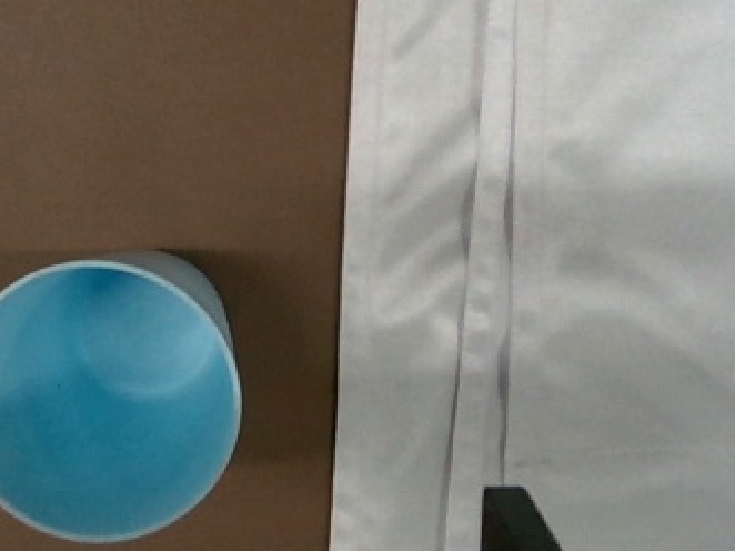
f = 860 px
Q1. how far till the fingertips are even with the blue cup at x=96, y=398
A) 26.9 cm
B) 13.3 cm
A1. B

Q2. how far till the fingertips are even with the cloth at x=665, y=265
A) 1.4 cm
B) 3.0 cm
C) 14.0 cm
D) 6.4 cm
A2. C

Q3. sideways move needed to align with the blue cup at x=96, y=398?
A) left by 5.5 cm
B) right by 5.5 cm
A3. A

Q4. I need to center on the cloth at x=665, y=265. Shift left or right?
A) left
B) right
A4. B

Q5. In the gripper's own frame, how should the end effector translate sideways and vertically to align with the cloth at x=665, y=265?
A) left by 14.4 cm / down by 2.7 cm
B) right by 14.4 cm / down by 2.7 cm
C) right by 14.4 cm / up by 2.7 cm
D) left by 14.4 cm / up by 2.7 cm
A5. C

